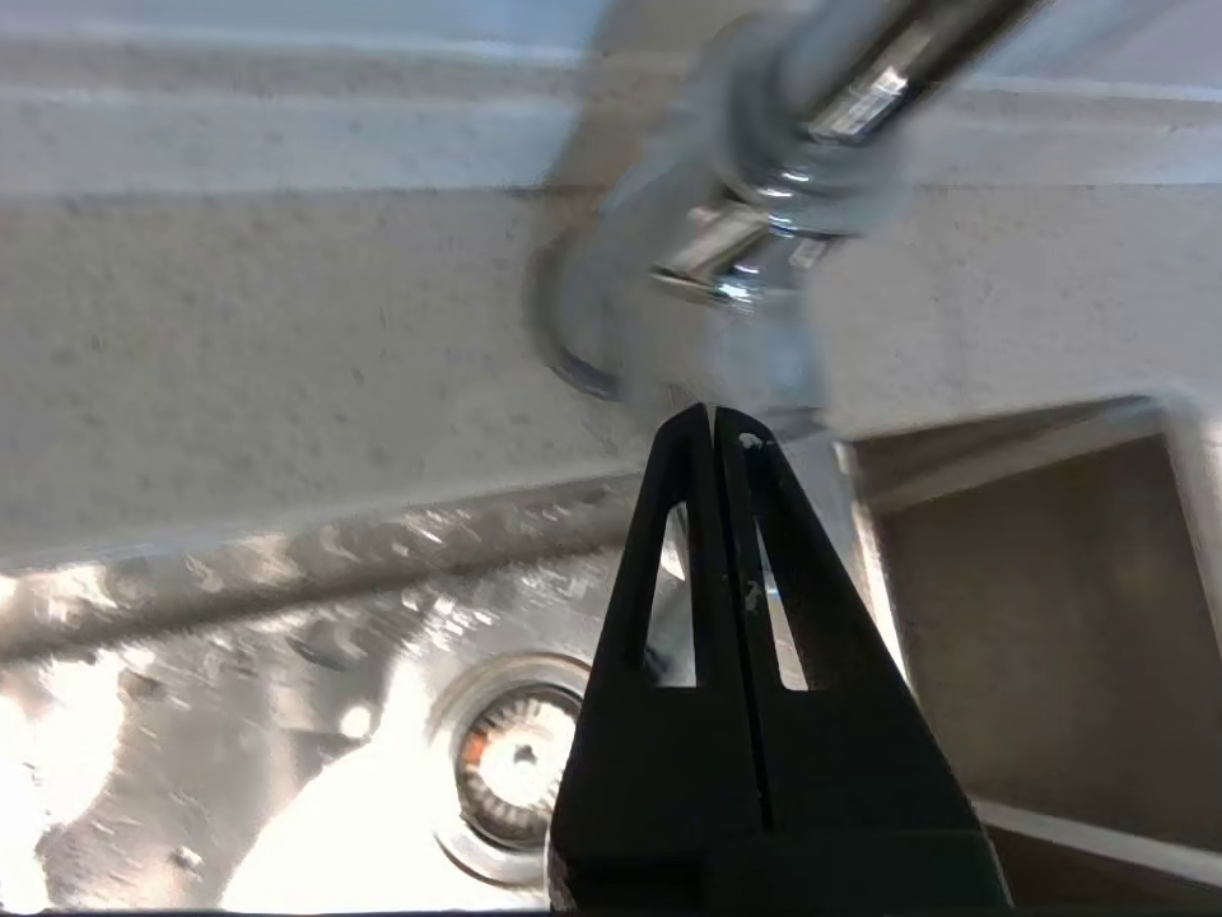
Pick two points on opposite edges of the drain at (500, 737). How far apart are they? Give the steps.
Actual size ≈ 11.6 cm
Edges: (470, 872), (519, 657)
Apparent size = √((519 - 470)² + (872 - 657)²) = 221 px
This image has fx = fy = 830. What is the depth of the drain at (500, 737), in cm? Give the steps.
Depth = focal length × actual size / apparent size = 830 × 11.6 / 221 = 43.6 cm
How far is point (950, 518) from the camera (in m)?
0.43
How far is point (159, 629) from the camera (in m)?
0.41
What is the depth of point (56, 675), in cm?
39.3
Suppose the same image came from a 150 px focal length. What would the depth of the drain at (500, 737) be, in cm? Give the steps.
Depth = focal length × actual size / apparent size = 150 × 11.6 / 221 = 7.9 cm
